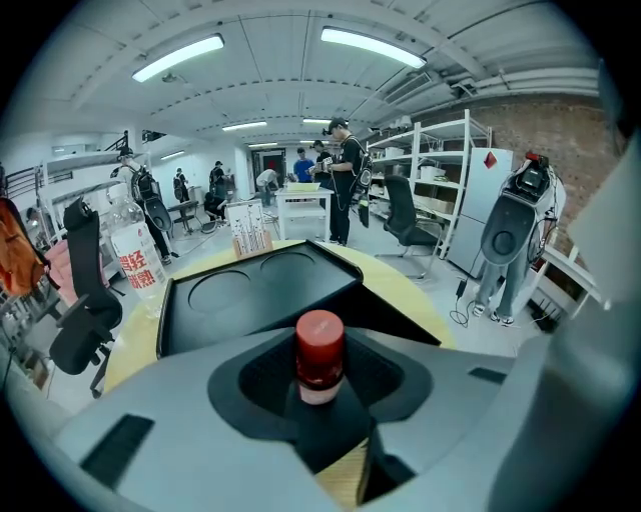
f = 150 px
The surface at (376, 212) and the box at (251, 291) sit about 383 centimeters from each other.
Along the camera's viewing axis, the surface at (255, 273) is 20 centimeters out.
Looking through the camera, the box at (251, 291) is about 17 centimeters away.
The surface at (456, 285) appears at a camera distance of 132 centimeters.
